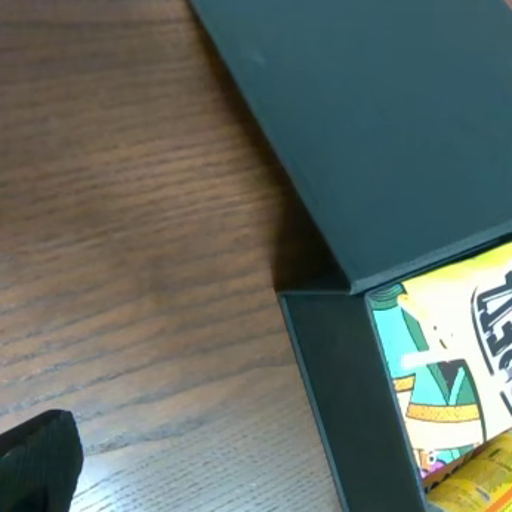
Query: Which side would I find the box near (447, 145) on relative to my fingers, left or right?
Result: Right.
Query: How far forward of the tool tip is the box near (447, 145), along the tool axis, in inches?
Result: Around 6.1 inches forward.
